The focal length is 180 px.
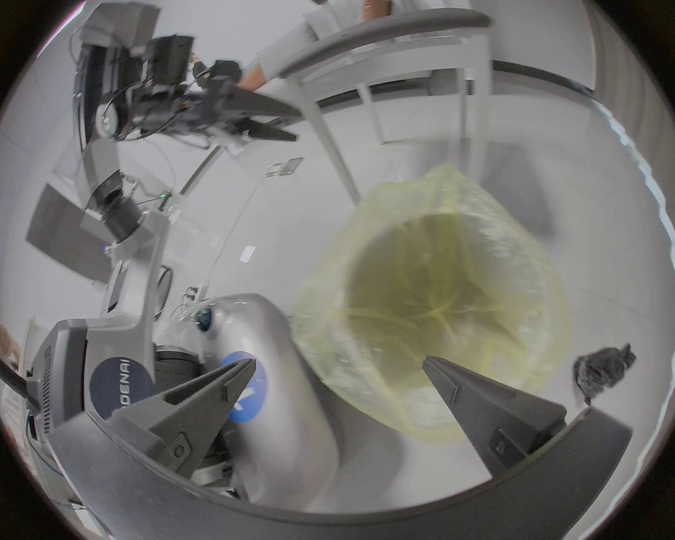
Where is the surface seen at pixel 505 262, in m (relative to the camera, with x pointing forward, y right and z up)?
(0.157, 0.185, 0.009)

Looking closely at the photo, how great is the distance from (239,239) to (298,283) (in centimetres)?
49.7

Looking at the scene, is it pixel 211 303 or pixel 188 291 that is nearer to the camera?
pixel 211 303

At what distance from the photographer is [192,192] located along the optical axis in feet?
7.026

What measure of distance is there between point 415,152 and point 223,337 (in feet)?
2.612

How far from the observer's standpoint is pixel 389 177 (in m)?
0.587

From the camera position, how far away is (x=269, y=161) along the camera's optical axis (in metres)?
1.123

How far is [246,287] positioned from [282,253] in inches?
7.92

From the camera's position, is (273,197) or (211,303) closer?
(211,303)

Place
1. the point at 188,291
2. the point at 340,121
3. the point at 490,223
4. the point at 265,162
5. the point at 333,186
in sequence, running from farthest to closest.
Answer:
the point at 265,162 → the point at 340,121 → the point at 188,291 → the point at 333,186 → the point at 490,223

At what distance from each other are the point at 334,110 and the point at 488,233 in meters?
1.477

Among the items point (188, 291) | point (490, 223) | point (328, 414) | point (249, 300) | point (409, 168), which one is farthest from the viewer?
point (188, 291)

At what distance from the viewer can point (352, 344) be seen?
6.57 inches

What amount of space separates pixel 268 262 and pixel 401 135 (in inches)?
30.56

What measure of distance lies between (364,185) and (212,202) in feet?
4.736

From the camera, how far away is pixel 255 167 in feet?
3.931

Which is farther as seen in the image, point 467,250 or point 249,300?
point 249,300

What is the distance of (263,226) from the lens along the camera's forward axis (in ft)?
2.608

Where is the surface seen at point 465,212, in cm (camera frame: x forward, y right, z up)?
(18.1, 15.0, 6.7)

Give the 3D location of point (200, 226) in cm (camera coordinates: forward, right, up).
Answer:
(126.0, -112.5, 36.1)

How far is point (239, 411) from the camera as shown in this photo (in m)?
0.185

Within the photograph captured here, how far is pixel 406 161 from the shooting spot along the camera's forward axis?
0.580 meters

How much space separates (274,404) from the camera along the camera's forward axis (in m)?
0.183
